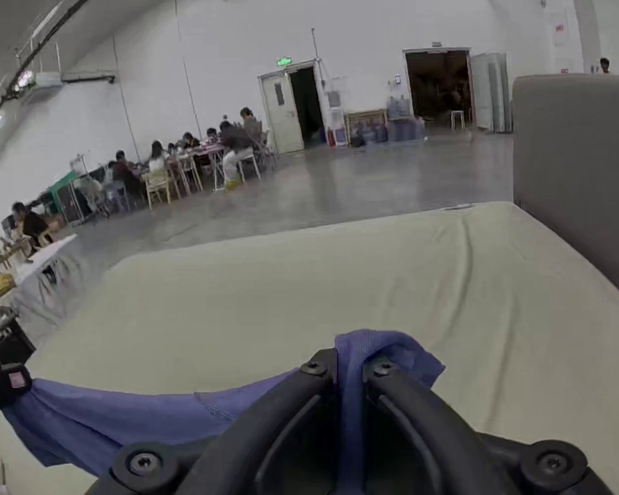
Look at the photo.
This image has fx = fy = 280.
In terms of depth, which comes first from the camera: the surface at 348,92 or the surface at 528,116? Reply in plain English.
In the depth comparison of the surface at 348,92 and the surface at 528,116, the closer one is the surface at 528,116.
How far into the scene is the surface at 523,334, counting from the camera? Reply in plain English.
The depth of the surface at 523,334 is 0.43m.
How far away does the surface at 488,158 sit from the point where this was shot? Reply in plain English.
The surface at 488,158 is at a depth of 3.33m.
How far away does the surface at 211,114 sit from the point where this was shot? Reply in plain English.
The scene depth at the surface at 211,114 is 6.55m.
